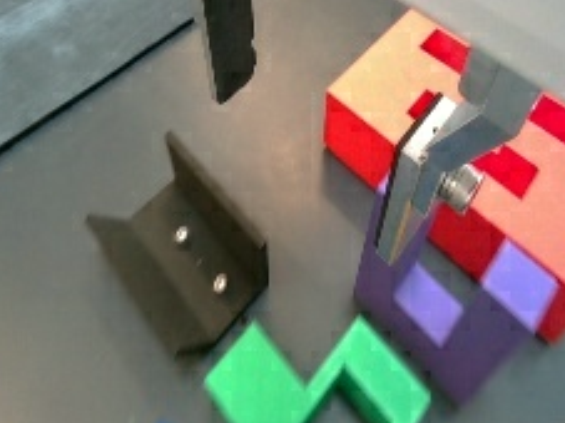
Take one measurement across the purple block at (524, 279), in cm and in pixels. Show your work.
True size ~ 2.7 cm
Opposite edges: (504, 303), (536, 266)
Size in pixels = sqrt((536 - 504)**2 + (303 - 266)**2) = 49 px
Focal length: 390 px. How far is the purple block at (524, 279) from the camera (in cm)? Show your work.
Depth = focal length * true size / size in pixels = 390 * 2.7 / 49 = 21.5 cm
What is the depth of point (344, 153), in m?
0.364
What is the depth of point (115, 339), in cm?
29.7
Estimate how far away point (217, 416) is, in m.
0.272
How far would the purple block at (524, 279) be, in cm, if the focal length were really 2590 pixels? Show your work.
Depth = focal length * true size / size in pixels = 2590 * 2.7 / 49 = 142.7 cm
